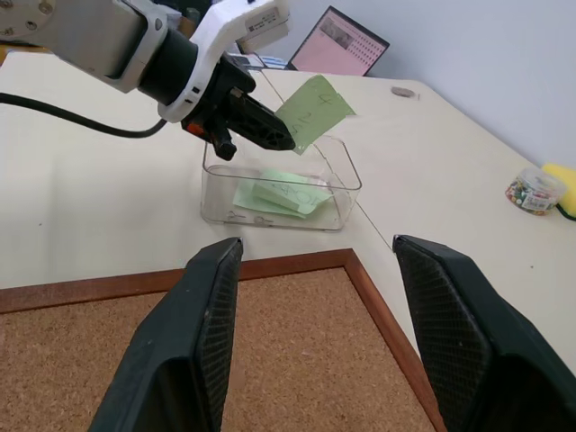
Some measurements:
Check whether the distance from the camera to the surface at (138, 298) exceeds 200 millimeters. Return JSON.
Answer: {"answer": true}
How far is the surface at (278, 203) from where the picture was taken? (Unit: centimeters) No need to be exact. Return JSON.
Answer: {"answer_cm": 34}
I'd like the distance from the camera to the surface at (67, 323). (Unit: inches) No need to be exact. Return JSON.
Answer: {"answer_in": 9}
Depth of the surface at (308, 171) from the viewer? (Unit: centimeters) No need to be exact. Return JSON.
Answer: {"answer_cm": 42}
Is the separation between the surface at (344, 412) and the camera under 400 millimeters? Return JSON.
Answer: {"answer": true}
